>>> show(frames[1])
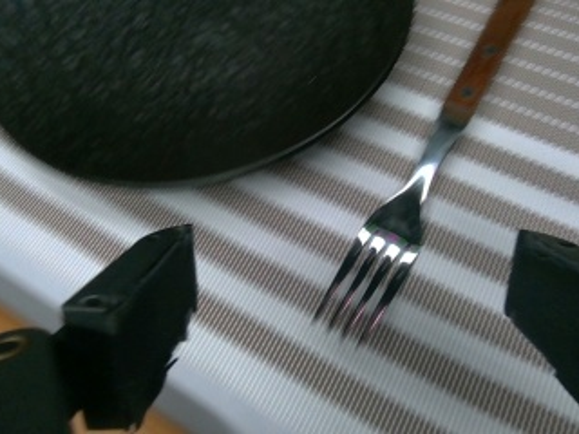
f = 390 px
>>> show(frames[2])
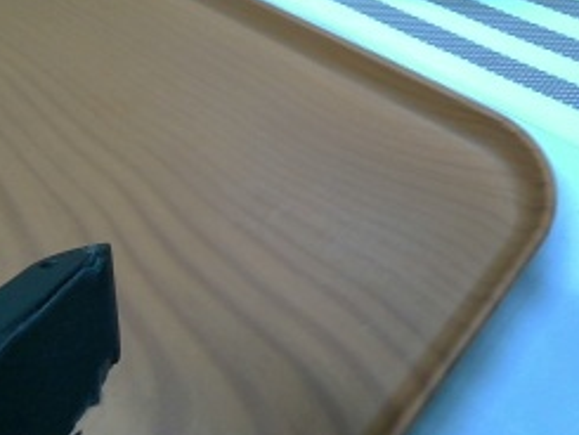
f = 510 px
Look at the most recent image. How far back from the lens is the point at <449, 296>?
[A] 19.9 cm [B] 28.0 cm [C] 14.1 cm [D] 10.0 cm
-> [C]
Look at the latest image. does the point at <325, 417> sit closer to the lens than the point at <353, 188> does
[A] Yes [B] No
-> [A]
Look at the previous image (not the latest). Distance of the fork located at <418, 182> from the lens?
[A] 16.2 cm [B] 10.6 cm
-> [A]
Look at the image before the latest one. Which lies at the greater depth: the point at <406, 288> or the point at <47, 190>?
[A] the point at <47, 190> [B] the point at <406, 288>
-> [A]
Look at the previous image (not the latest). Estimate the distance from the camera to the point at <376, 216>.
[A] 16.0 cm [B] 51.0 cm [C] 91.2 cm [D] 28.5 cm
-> [A]
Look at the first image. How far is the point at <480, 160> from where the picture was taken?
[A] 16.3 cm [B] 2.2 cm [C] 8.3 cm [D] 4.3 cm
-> [A]
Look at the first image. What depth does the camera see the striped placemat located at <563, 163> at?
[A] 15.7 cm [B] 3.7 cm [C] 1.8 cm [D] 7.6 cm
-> [A]
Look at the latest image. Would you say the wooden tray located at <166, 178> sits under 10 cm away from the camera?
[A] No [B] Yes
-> [A]
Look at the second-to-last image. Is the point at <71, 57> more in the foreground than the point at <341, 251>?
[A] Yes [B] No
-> [B]
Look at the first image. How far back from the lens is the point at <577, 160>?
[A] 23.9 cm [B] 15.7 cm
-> [B]
